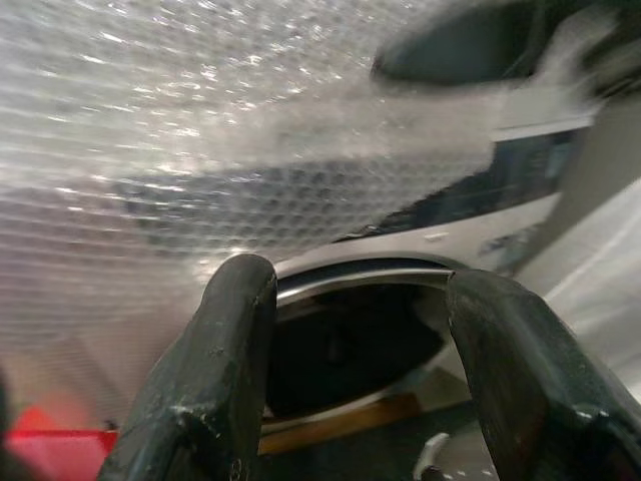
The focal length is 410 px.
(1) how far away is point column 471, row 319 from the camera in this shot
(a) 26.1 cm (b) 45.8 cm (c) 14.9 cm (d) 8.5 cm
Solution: d
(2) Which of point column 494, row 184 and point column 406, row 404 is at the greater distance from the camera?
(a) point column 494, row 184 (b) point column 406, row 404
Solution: b
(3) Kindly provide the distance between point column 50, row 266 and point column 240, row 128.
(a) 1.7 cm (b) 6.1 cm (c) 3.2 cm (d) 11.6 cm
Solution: d
